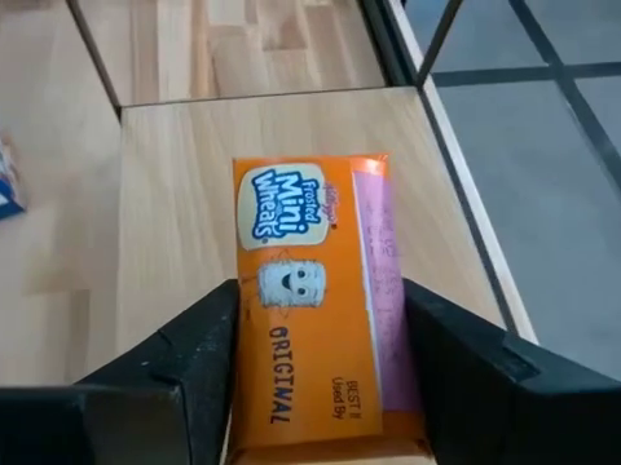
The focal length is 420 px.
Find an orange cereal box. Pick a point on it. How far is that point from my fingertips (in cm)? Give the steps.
Where the fingertips would meet: at (330, 302), depth ≈ 10.9 cm
Orange cereal box: at (325, 381), depth ≈ 8.2 cm
Forward = object depth - fingertip depth = 8.2 - 10.9 = -2.7 cm
Right of the fingertips ≈ -0.4 cm
Down from the fingertips ≈ 1.1 cm
Distance = √(forward² + right² + down²) = √((-2.7)² + (-0.4)² + 1.1²) = 2.9 cm
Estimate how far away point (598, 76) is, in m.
1.500
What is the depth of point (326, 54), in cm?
35.9
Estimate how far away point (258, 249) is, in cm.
9.4
